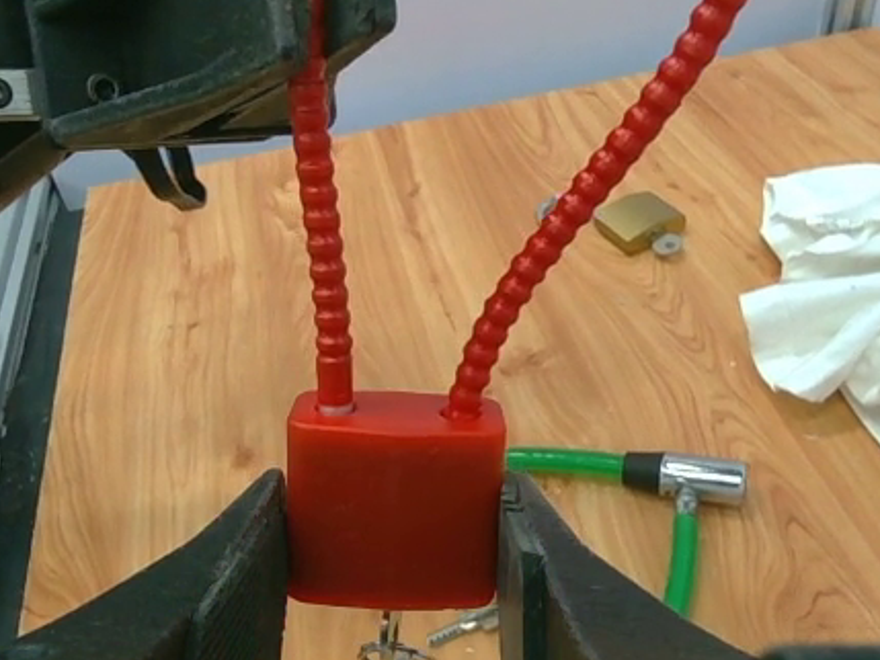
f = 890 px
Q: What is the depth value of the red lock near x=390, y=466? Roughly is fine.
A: That's 13 centimeters.
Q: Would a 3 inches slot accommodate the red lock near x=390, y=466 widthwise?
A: Yes.
